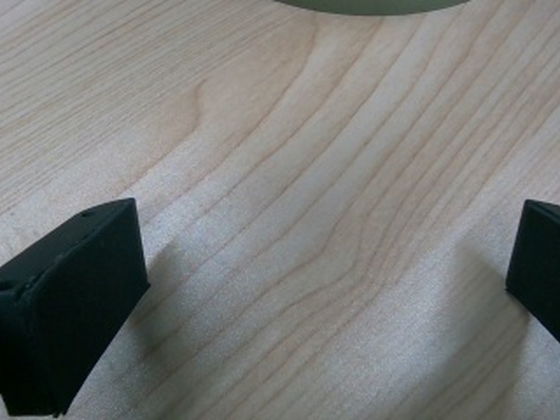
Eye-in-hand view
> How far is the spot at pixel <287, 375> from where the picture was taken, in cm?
~8.7 centimetres.
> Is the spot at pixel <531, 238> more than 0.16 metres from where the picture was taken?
No.
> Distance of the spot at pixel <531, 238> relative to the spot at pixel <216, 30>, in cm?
~11.7 centimetres.
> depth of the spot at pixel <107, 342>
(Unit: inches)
~2.9 inches.
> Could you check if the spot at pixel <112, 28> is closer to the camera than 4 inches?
No.
